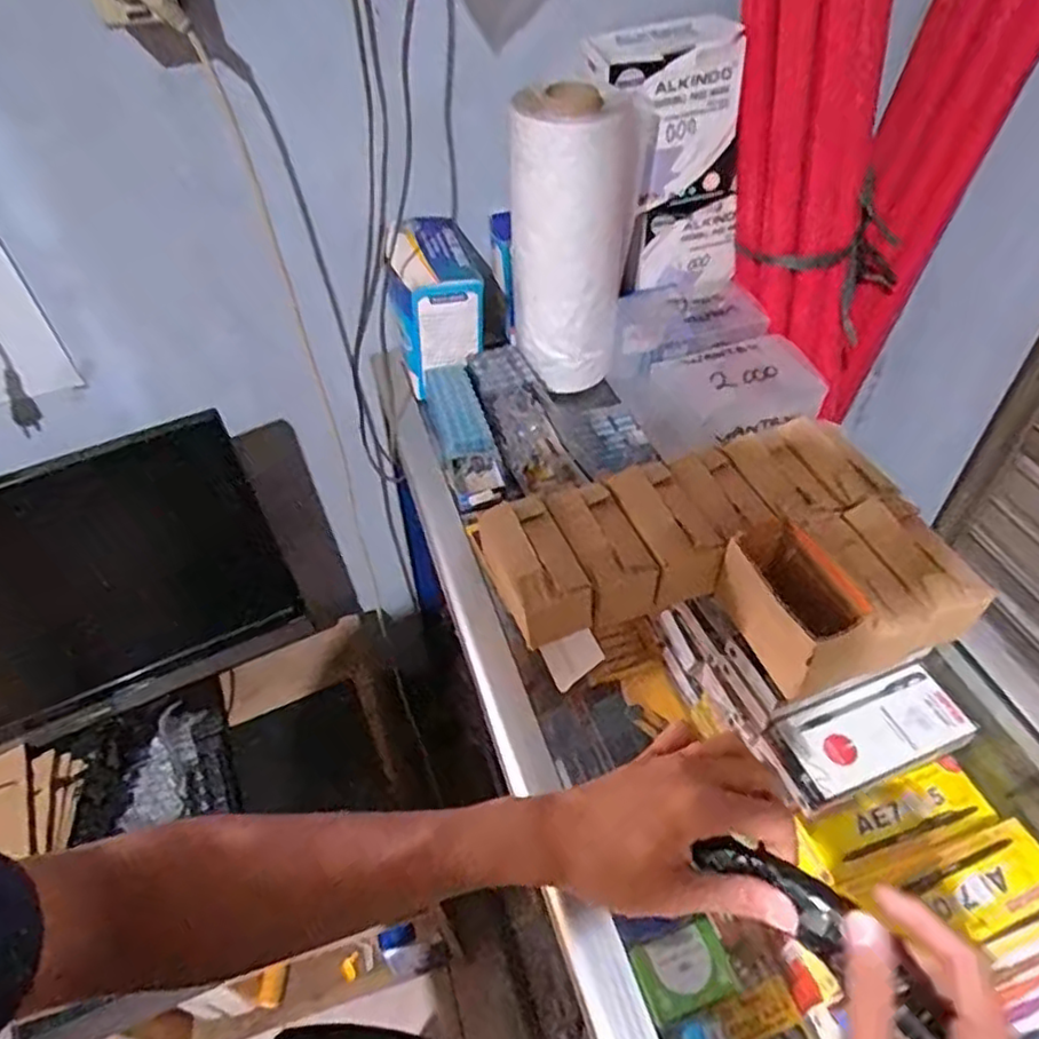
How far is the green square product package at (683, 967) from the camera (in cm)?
75.7
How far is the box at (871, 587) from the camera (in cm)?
52.7
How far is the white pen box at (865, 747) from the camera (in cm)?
58.0
